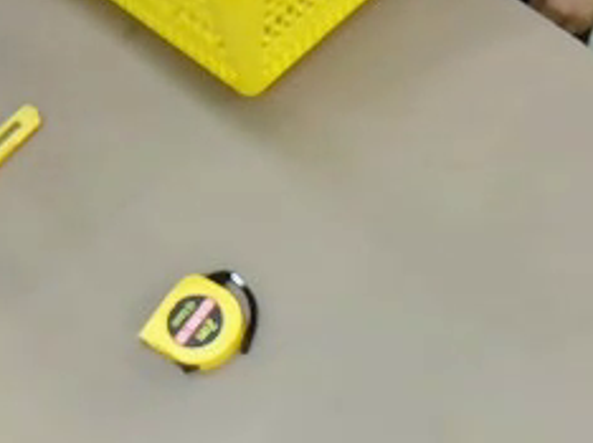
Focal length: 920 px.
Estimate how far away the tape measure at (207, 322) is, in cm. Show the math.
Actual size ≈ 7.3 cm
Edge pixels: (170, 360), (245, 285)
Size in the image = √((245 − 170)² + (360 − 285)²) = 106 px
Depth = focal length × actual size ÷ size in the image = 920 × 7.3 ÷ 106 = 63.4 cm
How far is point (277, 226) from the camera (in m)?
0.66
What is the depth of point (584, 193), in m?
0.65
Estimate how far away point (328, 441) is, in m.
0.60
